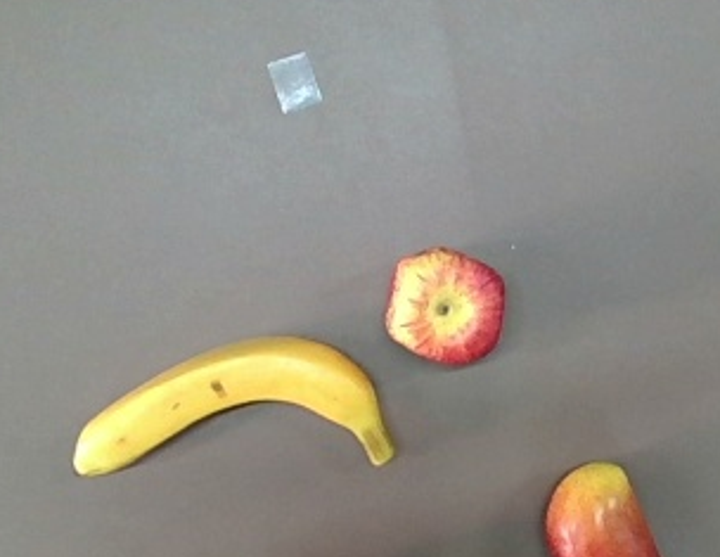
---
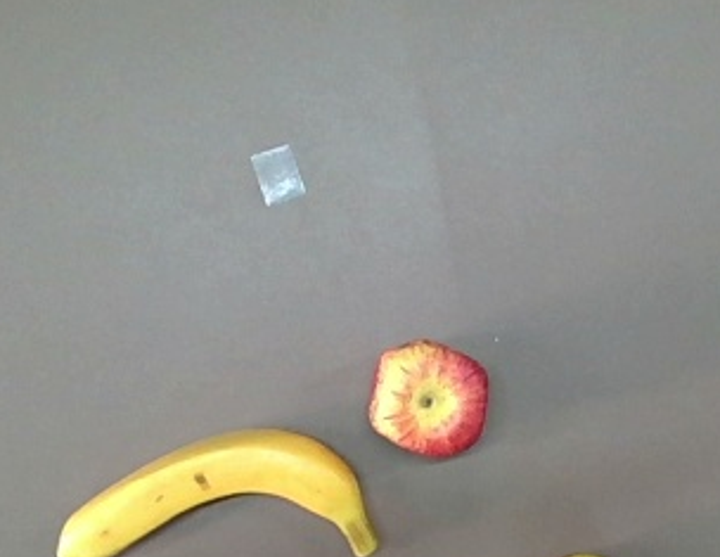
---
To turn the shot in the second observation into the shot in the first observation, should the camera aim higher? no
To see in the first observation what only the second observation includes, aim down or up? up
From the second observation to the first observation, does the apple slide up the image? yes
